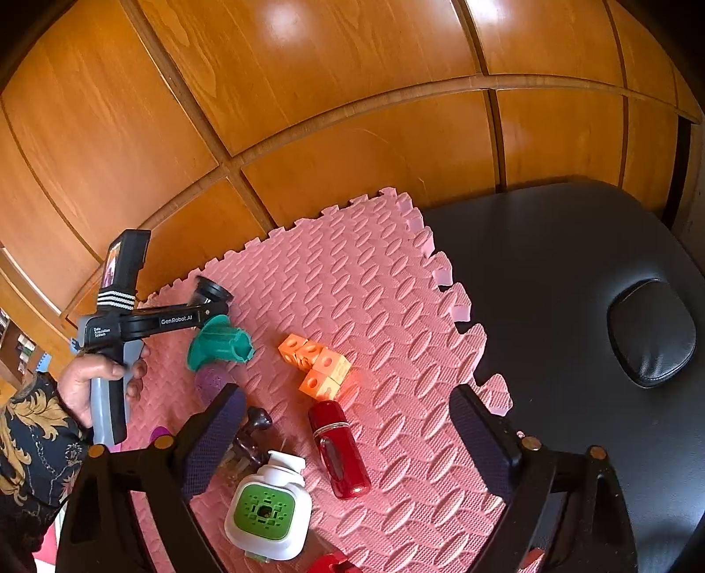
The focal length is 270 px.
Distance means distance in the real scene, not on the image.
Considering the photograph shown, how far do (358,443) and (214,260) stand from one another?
0.393 meters

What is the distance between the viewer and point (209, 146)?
0.964 ft

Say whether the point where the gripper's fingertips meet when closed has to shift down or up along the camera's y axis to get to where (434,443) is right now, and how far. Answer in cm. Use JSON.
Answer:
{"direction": "down", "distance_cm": 5.3}

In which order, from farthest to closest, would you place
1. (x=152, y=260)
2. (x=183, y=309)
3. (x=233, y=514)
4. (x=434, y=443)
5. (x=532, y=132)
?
(x=152, y=260) > (x=532, y=132) > (x=183, y=309) > (x=434, y=443) > (x=233, y=514)

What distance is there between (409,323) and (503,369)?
87 millimetres

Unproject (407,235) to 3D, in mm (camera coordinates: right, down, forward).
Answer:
(67, -81, 292)

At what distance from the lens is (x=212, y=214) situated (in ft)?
1.233

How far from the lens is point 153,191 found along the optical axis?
0.322 metres

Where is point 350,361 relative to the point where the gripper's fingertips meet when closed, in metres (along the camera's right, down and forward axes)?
(0.002, 0.008, 0.091)

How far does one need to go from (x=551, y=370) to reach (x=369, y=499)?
0.523 feet

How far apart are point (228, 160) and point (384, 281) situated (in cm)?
27.8

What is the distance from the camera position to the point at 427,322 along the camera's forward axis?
21.8 centimetres

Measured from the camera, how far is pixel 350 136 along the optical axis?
311 mm

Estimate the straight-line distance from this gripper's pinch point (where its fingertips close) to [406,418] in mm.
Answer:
73

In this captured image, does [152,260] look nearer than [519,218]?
No

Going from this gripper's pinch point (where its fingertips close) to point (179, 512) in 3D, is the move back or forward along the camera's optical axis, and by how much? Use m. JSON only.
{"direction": "back", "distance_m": 0.088}

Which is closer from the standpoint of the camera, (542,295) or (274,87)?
(542,295)

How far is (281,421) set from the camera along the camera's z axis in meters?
0.207

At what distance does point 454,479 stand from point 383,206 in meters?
0.322

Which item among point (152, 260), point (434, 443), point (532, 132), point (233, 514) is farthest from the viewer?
point (152, 260)

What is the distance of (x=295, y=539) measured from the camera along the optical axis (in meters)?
0.114

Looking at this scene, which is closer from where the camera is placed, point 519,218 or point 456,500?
point 456,500

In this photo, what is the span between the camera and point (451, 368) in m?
0.186

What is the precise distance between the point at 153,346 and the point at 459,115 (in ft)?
1.880

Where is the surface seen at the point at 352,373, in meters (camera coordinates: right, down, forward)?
(0.004, 0.053, 0.214)

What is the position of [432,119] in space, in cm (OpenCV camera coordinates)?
(11.6, -25.7, 29.2)

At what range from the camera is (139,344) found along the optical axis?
20.5 centimetres
